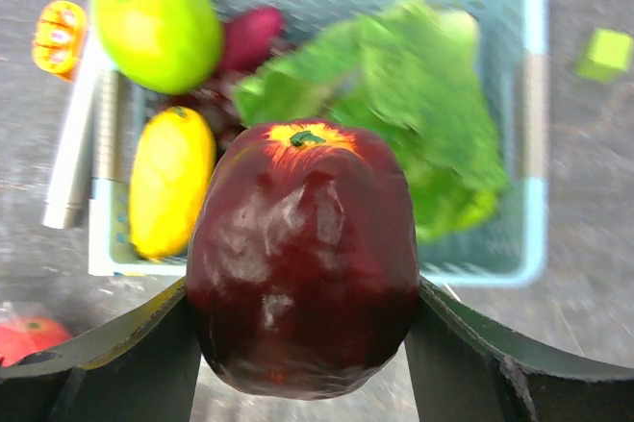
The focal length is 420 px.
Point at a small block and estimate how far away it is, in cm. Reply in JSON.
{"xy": [612, 45], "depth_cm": 30.6}
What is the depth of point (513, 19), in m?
0.264
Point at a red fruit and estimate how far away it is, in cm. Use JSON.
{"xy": [303, 261], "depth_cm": 9.9}
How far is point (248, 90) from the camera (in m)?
0.233
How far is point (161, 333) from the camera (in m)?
0.096
